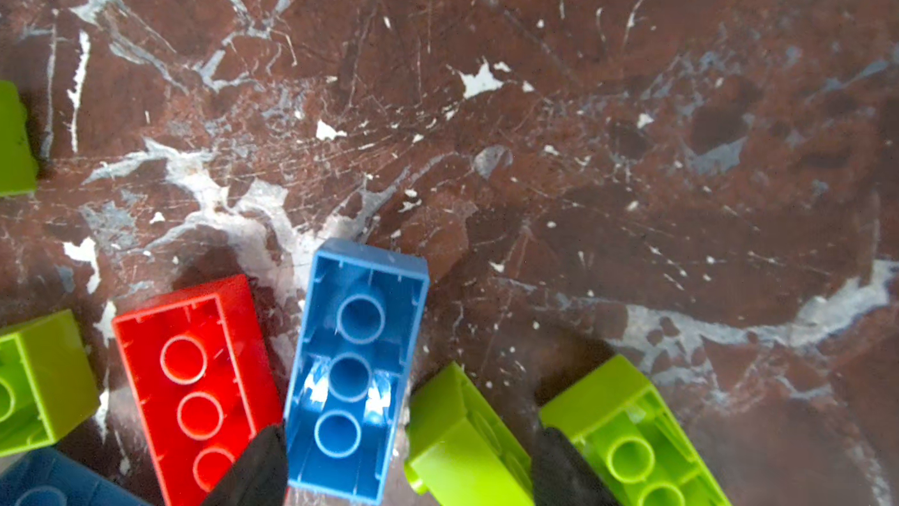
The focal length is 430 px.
1. If you compare how far the tipped green brick at (470, 471) and the red neighbour are from the gripper's fingertips, which one is farther?
The red neighbour.
2. Is the blue brick at (358, 370) positioned on the right or on the left of the red neighbour, as seen in the image?
Right.
3. If someone slid the tipped green brick at (470, 471) over to the blue brick at (358, 370), would it travel up or down in the frame?
Up.
